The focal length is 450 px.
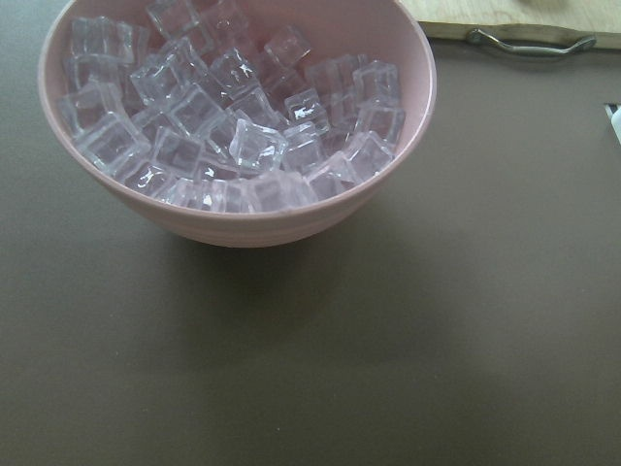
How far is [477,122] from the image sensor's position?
34.5 centimetres

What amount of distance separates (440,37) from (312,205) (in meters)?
0.260

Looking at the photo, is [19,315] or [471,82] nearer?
[19,315]

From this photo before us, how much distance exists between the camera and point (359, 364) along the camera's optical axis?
0.250 m

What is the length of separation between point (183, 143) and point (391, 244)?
14.0 centimetres

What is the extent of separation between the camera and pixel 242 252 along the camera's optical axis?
0.905 ft

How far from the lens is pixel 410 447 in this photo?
0.756 feet

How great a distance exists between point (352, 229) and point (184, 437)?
0.153 meters

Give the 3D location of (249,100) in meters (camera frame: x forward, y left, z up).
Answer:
(0.272, 0.037, 0.081)

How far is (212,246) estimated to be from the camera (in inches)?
10.88

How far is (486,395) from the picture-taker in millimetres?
249

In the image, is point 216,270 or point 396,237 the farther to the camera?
point 396,237

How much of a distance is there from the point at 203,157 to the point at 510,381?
20.9cm

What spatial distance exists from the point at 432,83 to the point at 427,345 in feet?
0.470

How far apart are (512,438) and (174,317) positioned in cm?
19.4

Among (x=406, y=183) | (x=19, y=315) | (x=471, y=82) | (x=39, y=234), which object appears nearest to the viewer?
(x=19, y=315)

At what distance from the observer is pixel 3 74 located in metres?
0.327

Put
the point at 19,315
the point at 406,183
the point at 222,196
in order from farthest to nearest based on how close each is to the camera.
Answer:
the point at 406,183 > the point at 19,315 > the point at 222,196

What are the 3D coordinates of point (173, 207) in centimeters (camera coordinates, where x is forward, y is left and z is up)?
(17.8, 5.4, 1.1)

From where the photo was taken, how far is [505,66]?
37.8 centimetres

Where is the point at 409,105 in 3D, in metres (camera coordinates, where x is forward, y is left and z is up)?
(0.240, -0.053, 0.069)

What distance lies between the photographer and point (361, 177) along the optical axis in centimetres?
21.7

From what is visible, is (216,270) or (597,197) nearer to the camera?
(216,270)
